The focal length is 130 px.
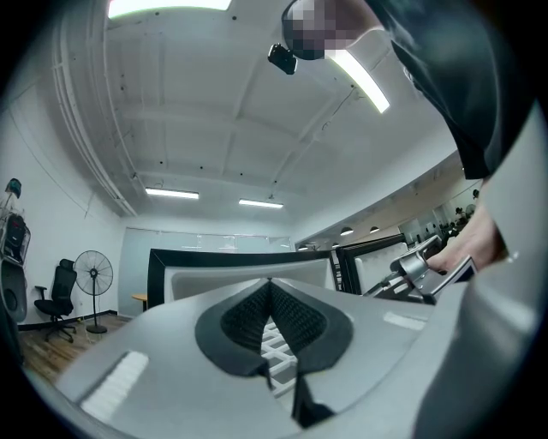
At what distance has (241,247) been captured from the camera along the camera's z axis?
14.650ft

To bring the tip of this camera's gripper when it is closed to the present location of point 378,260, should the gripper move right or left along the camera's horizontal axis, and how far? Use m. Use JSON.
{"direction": "right", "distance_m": 0.338}

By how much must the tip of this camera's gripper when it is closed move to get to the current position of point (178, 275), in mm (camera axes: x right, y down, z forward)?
(-139, 26, 36)

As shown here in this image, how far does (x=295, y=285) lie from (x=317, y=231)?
4638mm

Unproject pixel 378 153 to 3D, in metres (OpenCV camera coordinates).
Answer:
(2.802, -1.745, 2.692)

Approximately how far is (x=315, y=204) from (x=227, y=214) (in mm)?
3349

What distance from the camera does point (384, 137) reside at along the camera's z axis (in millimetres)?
2357

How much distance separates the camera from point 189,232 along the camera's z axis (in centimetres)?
382.0

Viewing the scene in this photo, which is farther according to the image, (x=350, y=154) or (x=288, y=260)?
(x=350, y=154)

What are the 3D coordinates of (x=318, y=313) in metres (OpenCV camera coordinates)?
(0.025, 0.053, 0.060)

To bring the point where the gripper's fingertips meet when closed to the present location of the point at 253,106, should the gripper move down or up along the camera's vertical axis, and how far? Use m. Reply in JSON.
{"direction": "up", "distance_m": 2.279}

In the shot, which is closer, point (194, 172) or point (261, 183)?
point (194, 172)

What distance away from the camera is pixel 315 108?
218.4 cm

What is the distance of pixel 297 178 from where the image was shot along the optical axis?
4.196 metres

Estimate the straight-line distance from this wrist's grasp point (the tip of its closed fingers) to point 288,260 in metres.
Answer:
0.155

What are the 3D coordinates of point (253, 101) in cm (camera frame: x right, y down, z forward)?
(-40.0, -227.4, 200.2)

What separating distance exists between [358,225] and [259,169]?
4.245 m

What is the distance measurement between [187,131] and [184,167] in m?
1.160

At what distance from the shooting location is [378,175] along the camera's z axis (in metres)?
2.799

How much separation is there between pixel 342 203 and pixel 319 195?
93.9 cm

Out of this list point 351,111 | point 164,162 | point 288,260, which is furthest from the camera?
point 164,162

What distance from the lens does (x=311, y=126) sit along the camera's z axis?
2.555 meters

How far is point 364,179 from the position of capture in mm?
3127

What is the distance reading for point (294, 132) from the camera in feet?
8.995

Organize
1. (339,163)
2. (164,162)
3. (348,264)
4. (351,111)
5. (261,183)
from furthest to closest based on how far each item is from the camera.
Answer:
(261,183) > (339,163) > (164,162) > (351,111) > (348,264)

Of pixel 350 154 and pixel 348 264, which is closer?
pixel 348 264

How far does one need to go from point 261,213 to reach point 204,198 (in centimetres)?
235.4
